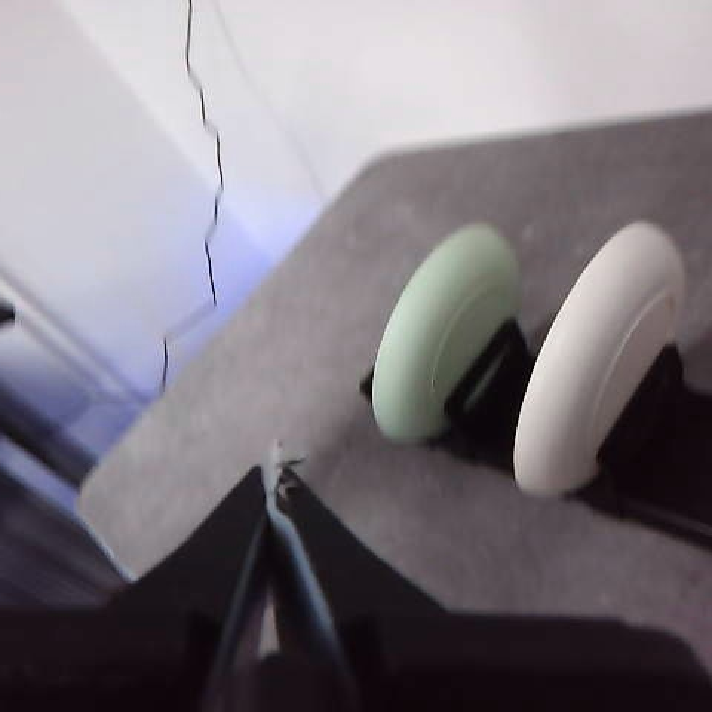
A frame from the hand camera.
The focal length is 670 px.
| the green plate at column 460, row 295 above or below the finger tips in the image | above |
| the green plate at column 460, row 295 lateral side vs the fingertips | right |
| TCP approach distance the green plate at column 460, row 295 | 38 centimeters |
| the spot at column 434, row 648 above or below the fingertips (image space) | below |
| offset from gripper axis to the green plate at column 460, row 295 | 14 centimeters to the right and 7 centimeters down |
